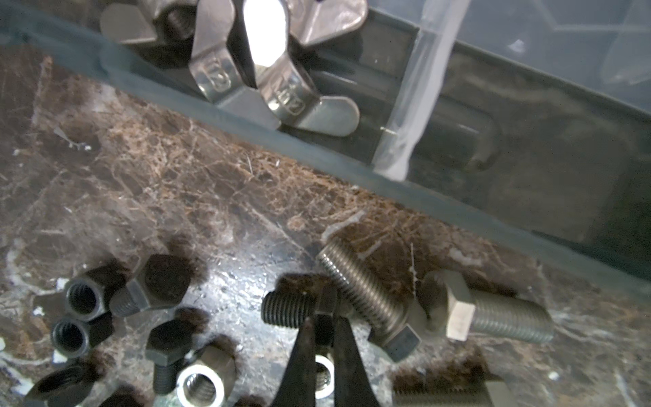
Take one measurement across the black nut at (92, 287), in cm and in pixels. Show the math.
Real span ≈ 2.0 cm
Opposite edges: (85, 273), (104, 313)
Span in pixels = √((104 − 85)² + (313 − 273)²) = 44 px
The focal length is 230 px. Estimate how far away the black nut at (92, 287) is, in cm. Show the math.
Distance from the camera = focal length × real span ÷ span in pixels = 230 × 2.0 ÷ 44 = 10.5 cm
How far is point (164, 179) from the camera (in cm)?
11.3
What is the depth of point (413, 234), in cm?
10.7
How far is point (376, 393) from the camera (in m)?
0.116
